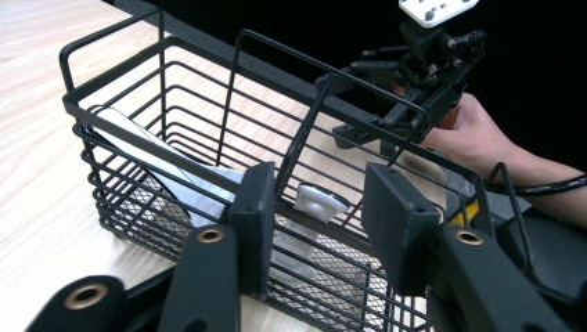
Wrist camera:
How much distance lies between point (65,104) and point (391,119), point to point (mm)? 218 millimetres
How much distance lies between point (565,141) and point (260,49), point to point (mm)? 1259 millimetres
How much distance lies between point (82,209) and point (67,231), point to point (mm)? 19 millimetres
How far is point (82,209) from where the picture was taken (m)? 0.226 metres
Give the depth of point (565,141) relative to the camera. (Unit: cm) 109.6 centimetres
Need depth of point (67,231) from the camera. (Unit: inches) 8.4 inches
